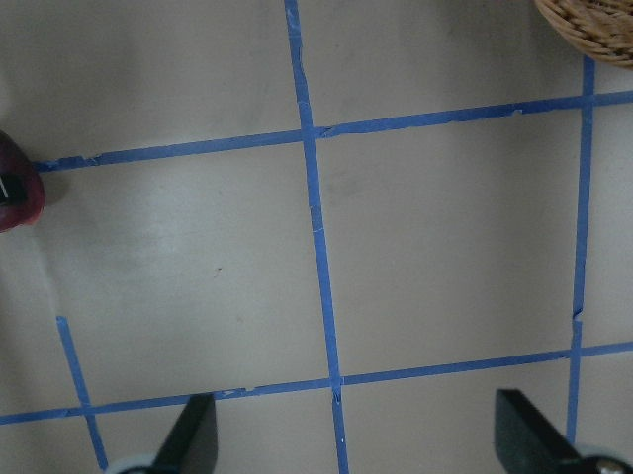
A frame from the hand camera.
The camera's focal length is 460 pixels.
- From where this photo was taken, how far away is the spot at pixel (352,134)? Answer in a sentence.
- The spot at pixel (352,134) has a depth from the camera of 38.5 cm.
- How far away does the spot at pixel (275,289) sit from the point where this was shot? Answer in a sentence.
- From the viewpoint of this photo, the spot at pixel (275,289) is 42.2 cm away.
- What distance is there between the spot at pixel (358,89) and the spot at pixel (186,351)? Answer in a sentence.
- Between the spot at pixel (358,89) and the spot at pixel (186,351), the distance is 28.5 cm.
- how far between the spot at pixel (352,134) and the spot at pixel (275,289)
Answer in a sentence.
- As the crow flies, the spot at pixel (352,134) to the spot at pixel (275,289) is 15.5 cm.
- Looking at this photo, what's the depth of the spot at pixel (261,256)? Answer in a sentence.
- In this image, the depth of the spot at pixel (261,256) is roughly 41.2 cm.
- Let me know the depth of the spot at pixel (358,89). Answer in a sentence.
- Seen from the camera, the spot at pixel (358,89) lies at a depth of 37.5 cm.
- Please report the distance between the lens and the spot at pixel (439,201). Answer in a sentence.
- From the lens, the spot at pixel (439,201) is about 40.4 cm away.
